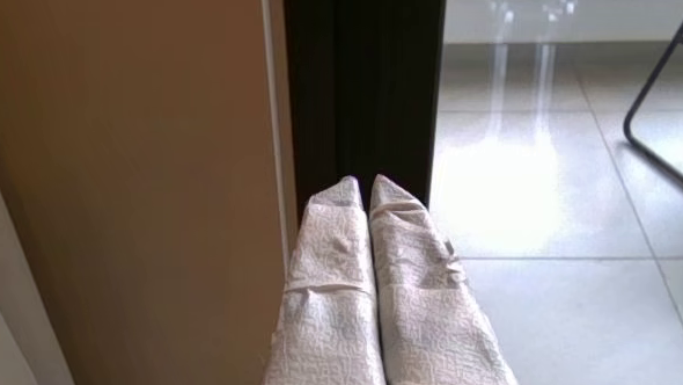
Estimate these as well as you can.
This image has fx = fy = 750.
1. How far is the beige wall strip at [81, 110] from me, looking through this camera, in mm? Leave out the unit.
490
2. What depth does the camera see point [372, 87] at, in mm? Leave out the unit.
637
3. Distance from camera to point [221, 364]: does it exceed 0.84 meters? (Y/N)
N
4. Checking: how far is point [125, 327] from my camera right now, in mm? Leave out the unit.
610
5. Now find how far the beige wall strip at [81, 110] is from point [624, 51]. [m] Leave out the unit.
1.943
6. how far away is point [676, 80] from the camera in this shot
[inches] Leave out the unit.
81.8
